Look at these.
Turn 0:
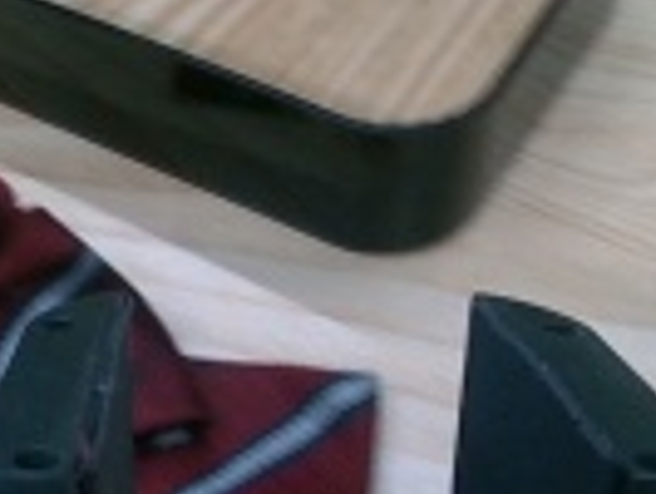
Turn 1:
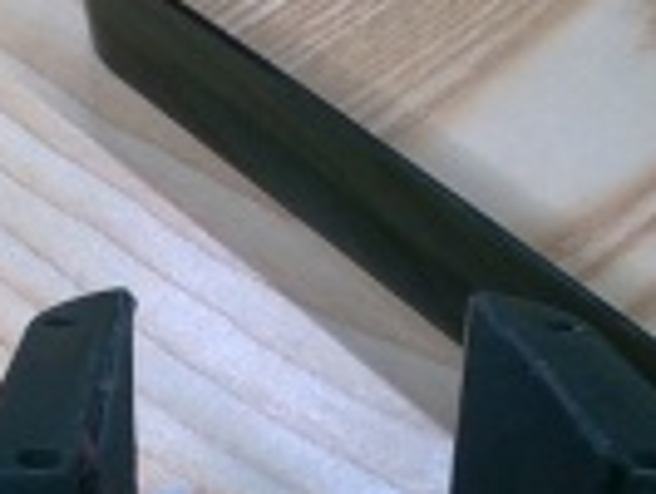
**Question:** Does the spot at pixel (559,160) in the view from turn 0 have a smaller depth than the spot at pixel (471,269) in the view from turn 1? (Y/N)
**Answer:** N

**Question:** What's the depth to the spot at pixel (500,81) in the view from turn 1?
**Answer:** approx. 7.9 inches

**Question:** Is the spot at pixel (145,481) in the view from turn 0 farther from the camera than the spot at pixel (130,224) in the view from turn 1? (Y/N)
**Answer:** N

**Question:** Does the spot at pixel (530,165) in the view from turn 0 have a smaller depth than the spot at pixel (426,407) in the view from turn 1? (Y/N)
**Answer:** N

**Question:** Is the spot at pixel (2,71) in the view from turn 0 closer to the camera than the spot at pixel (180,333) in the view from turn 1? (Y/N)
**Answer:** N

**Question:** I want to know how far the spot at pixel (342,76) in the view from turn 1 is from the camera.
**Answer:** approx. 7.9 inches

